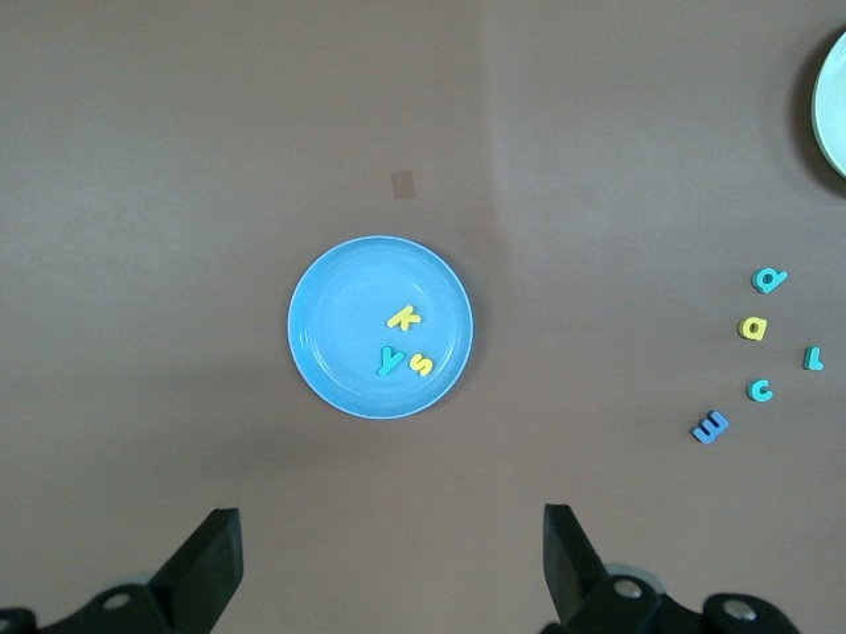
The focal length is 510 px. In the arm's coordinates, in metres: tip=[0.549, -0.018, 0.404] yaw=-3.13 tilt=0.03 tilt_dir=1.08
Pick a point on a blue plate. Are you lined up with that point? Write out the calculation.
Blue plate: at (360, 362)
Spot straight below the gripper: (423, 337)
Gap right in the image ≈ -0.070 m
Gap up in the image ≈ -0.026 m
Image right, in the arm's axes = (cos(yaw), sin(yaw)) = (cos(-3.13), sin(-3.13)) = (-1.000, -0.012)
Image up, in the arm's axes = (-sin(yaw), cos(yaw)) = (0.012, -1.000)
Move = gap right · image right + gap up · image up = -0.070 · (-1.000, -0.012) + (-0.026) · (0.012, -1.000) = (0.070, 0.027) m
Goal = tip + move = (0.549, -0.018) + (0.070, 0.027) = (0.619, 0.009) m
Length of the move = √(0.070² + 0.027²) = 0.075 m
Lined up (within 0.02 m)? 0.075 ≥ 0.02, so no
